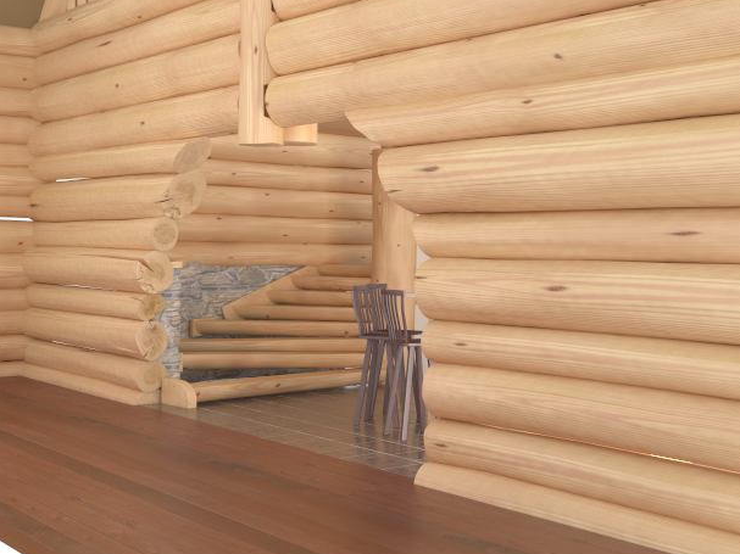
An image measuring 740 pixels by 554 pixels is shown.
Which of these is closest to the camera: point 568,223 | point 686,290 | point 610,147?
point 686,290

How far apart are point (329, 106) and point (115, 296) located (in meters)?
4.18

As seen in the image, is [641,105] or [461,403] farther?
[461,403]

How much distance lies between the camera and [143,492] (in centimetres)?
737

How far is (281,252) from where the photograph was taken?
13863mm

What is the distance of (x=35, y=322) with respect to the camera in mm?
13344

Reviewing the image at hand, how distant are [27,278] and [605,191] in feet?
29.8

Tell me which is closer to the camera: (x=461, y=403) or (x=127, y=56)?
(x=461, y=403)

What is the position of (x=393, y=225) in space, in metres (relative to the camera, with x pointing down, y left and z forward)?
(-0.63, -0.28, 13.27)

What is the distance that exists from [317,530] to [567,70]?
3249 millimetres

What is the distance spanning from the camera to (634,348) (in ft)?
21.2

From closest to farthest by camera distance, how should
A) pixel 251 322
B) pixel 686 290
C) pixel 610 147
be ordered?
pixel 686 290 < pixel 610 147 < pixel 251 322

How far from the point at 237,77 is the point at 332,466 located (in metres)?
3.79

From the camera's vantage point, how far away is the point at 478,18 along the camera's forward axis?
7.46 m

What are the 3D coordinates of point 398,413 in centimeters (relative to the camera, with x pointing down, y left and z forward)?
(128, -26, 1017)

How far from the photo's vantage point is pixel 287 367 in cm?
1264

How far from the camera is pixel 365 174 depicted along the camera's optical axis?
14700mm

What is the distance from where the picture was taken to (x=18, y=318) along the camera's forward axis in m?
13.6

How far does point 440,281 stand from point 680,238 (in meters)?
1.92

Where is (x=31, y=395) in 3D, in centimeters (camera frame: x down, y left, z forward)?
(131, 375, 1192)

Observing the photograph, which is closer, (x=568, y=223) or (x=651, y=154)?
(x=651, y=154)

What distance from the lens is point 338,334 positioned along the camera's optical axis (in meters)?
13.3

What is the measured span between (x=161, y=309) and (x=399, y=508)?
202 inches
